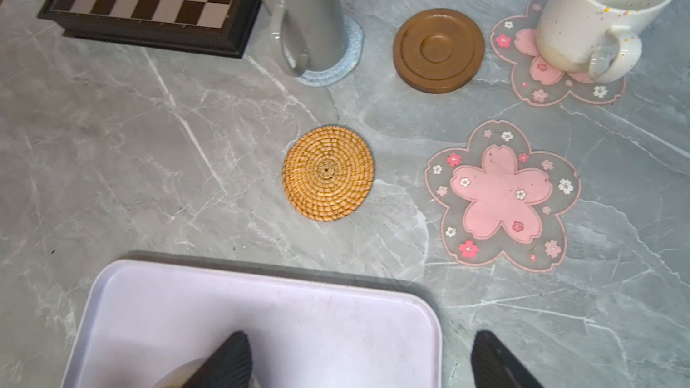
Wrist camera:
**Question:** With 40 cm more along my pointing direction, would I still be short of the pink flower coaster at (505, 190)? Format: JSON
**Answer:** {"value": false}

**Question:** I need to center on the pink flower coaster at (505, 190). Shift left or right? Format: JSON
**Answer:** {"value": "right"}

